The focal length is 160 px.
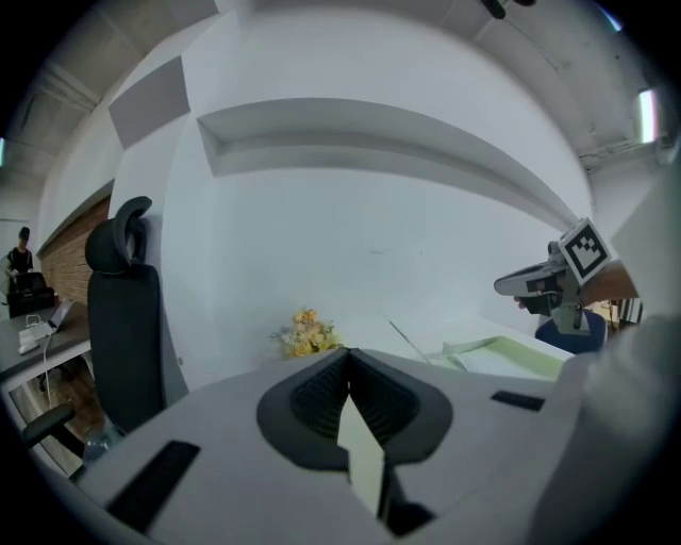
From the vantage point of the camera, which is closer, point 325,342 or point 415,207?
point 325,342

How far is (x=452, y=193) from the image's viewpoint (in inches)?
21.11

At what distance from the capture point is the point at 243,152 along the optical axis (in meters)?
0.43

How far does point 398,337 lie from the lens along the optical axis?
0.56 meters

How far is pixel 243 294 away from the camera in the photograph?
0.47 m

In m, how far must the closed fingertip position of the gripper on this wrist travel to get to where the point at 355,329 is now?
0.45

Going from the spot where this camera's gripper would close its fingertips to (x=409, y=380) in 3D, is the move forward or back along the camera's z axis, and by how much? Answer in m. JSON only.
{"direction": "back", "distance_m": 0.045}

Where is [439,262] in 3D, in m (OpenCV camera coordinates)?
(0.365, -0.038, 0.556)

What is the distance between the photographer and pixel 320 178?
47.4 centimetres

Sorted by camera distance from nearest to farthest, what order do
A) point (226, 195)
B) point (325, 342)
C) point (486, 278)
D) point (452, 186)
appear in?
1. point (325, 342)
2. point (226, 195)
3. point (452, 186)
4. point (486, 278)

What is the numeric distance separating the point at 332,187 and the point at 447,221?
448 mm

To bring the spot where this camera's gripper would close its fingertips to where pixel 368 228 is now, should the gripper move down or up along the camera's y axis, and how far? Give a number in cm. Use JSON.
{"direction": "up", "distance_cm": 19.7}

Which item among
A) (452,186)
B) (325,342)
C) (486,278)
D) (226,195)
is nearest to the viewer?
(325,342)

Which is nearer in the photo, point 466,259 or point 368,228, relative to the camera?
point 368,228

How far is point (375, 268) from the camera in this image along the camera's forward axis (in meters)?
0.53

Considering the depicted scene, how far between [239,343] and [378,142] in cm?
87.5

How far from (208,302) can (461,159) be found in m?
1.13

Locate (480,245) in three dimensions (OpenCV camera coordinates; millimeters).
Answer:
(601, -119, 577)

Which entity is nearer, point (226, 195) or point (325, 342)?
point (325, 342)

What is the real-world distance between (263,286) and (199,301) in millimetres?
209

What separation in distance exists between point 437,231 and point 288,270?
54.7 centimetres

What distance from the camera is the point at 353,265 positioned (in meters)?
0.51

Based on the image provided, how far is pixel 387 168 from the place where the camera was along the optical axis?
0.50 metres

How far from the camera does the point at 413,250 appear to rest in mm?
537

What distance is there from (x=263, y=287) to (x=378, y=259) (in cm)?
38.6

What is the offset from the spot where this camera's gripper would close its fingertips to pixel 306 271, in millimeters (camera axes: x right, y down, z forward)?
(-124, -54, 387)

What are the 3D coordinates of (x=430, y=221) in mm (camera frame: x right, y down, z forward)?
(318, -185, 535)
